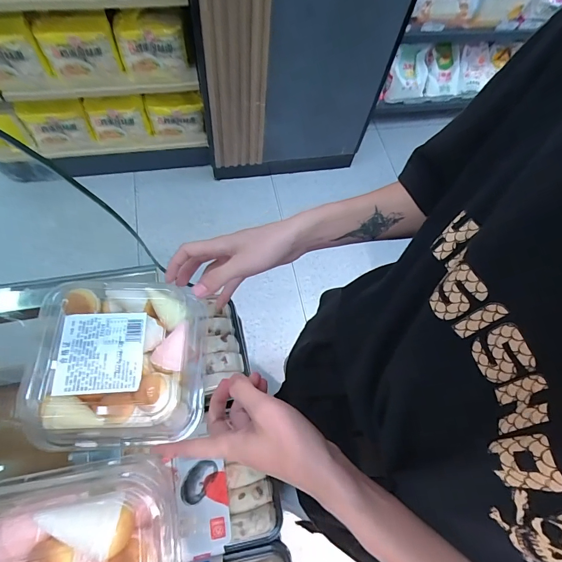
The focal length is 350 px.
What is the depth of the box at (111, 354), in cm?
33.0
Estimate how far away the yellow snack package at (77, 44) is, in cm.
115.5
